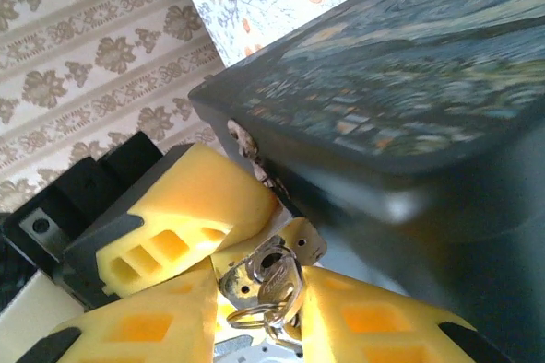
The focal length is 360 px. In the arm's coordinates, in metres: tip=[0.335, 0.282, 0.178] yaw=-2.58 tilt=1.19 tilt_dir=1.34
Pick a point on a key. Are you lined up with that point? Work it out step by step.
Key: at (278, 280)
Where the gripper would land if lowered vertically: (257, 284)
Offset right in the image ≈ 0.002 m
Offset up in the image ≈ 0.005 m
Image right, in the arm's axes = (cos(yaw), sin(yaw)) = (cos(-2.58), sin(-2.58)) = (-0.846, -0.533)
Image up, in the arm's axes = (-sin(yaw), cos(yaw)) = (0.533, -0.846)
Move = offset right × image right + offset up × image up = 0.002 × (-0.846, -0.533) + 0.005 × (0.533, -0.846) = (0.001, -0.005) m
Goal = tip + move = (0.335, 0.282) + (0.001, -0.005) = (0.336, 0.277) m
Distance to move = √(0.001² + (-0.005)²) = 0.005 m
Lined up (within 0.02 m)? 0.005 < 0.02, so yes
